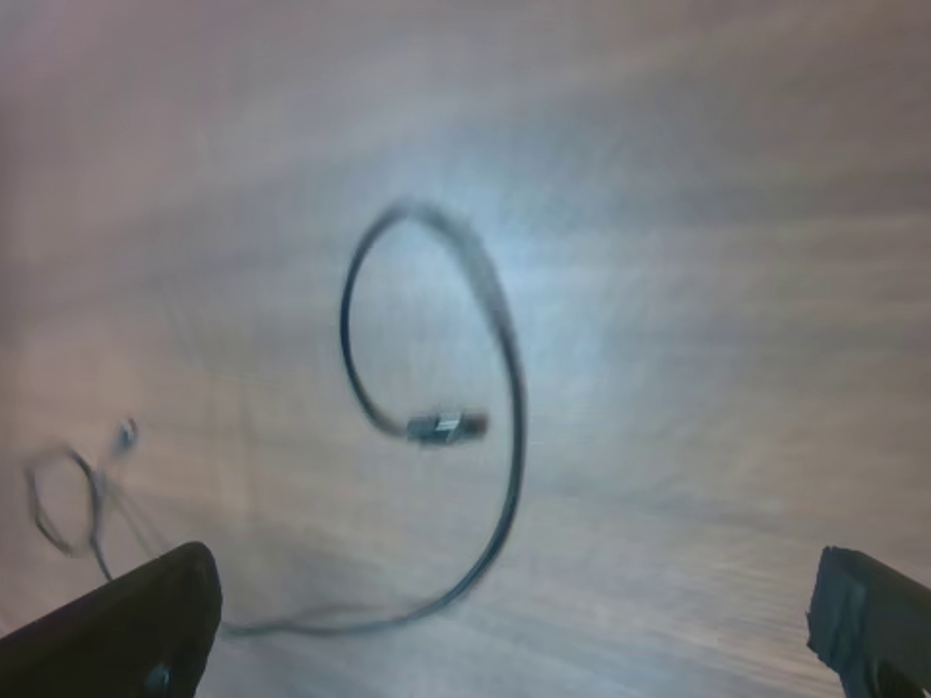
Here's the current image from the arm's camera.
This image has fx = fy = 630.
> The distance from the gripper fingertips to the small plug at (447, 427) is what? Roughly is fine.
approximately 7 in
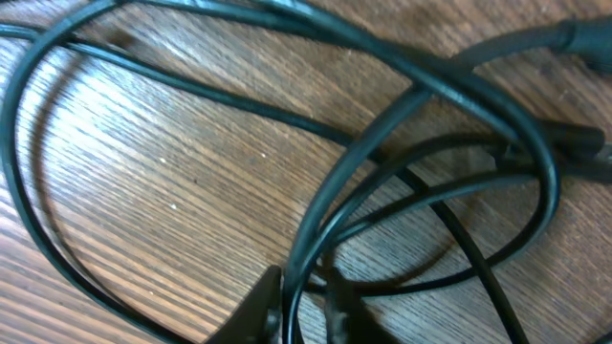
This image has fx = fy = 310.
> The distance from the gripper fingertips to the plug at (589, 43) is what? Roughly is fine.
approximately 4 in
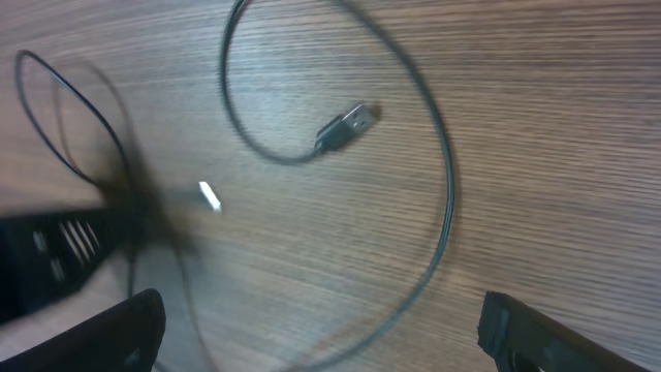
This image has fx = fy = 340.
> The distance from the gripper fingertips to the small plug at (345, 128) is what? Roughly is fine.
approximately 4 in
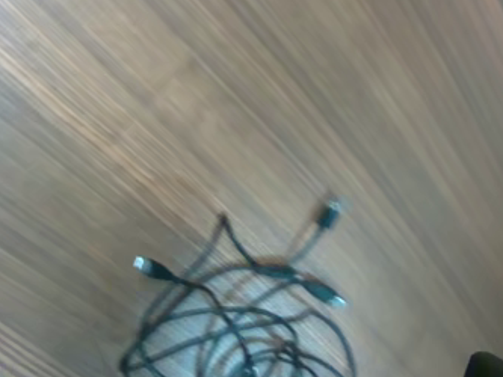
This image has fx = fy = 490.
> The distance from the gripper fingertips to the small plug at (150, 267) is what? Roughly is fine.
approximately 11 in
